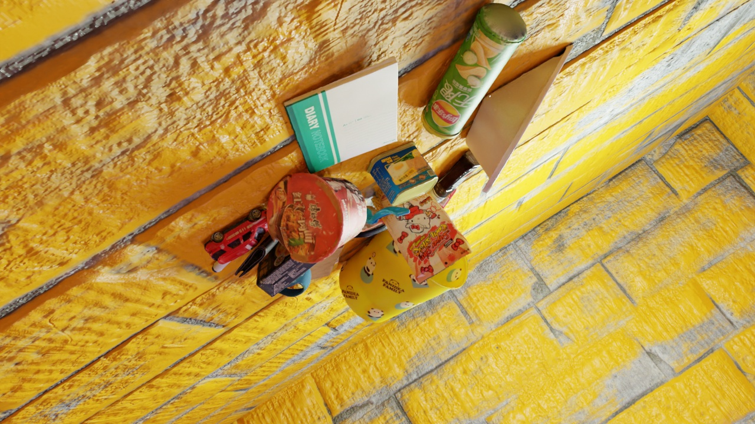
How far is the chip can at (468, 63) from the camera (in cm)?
79.0
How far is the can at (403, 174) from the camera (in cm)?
96.9
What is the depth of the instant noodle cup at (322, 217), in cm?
85.4
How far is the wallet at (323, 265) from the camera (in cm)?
113.9
